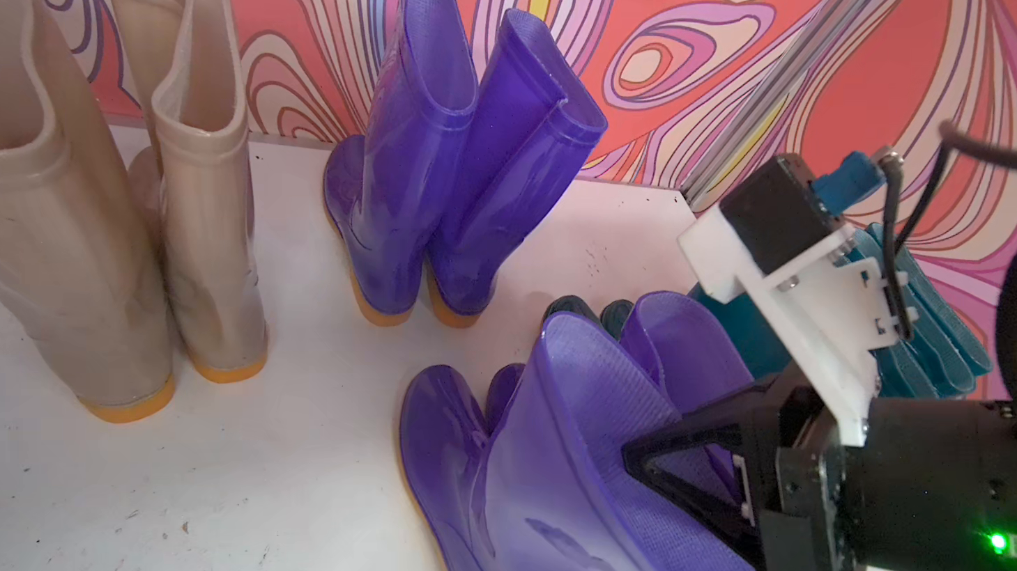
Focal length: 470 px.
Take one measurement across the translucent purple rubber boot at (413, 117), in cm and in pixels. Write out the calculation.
Real size ~ 25.4 cm
Edge pixels: (353, 280), (456, 2)
Size in pixels = sqrt((456 - 353)**2 + (280 - 2)**2) = 296 px
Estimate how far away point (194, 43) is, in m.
0.231
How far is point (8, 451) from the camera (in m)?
0.326
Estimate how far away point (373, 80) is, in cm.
58.9
